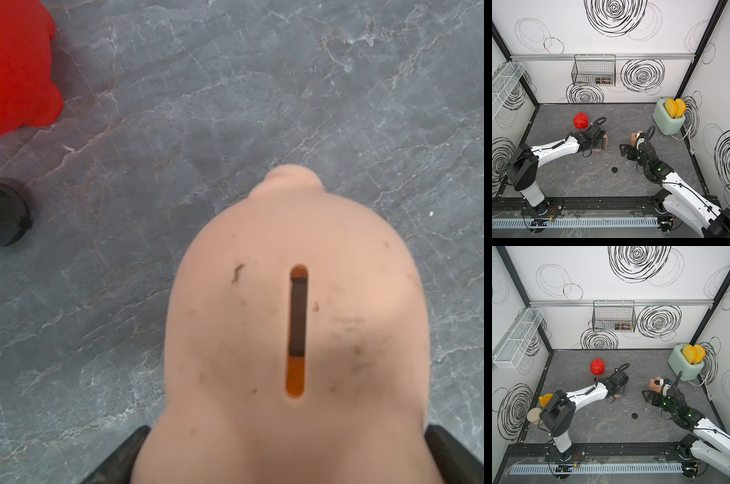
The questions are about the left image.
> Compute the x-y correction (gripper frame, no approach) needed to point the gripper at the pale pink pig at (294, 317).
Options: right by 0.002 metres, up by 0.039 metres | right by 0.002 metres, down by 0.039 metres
right by 0.002 metres, up by 0.039 metres
